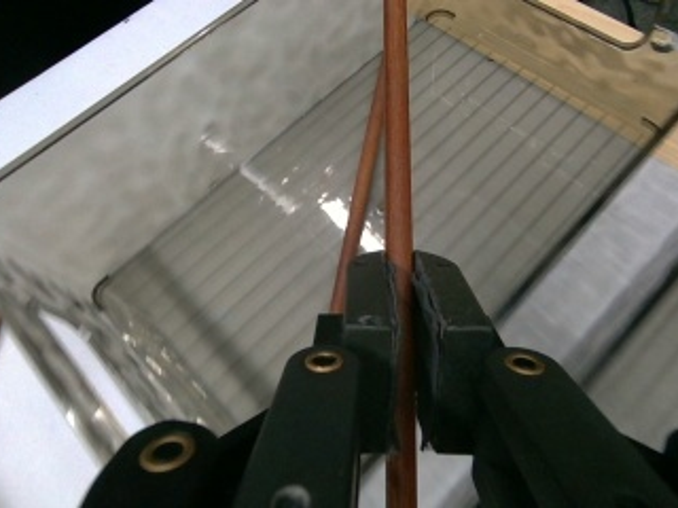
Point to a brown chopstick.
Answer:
(395, 128)

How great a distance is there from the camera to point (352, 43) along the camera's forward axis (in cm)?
24.6

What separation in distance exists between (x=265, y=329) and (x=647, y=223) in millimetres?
177

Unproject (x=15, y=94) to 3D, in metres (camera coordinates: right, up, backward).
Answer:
(-0.200, 0.099, -0.287)

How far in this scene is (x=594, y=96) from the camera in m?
0.233

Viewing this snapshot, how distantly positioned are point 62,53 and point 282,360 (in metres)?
0.266

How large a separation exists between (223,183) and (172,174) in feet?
0.099

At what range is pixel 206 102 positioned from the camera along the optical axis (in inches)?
7.96

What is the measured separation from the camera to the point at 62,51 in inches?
12.19

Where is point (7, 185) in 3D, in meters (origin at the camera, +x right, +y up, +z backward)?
(-0.116, 0.024, -0.163)

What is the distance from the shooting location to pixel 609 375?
6.97 inches

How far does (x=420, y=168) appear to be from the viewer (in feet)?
0.751

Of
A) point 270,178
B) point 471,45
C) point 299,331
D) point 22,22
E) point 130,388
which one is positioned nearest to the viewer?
point 130,388

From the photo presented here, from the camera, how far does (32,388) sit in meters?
0.205

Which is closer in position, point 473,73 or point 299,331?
point 299,331

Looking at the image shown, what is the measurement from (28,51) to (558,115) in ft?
1.094

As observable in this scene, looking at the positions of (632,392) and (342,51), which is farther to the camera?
(342,51)

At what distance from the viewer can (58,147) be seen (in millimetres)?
168
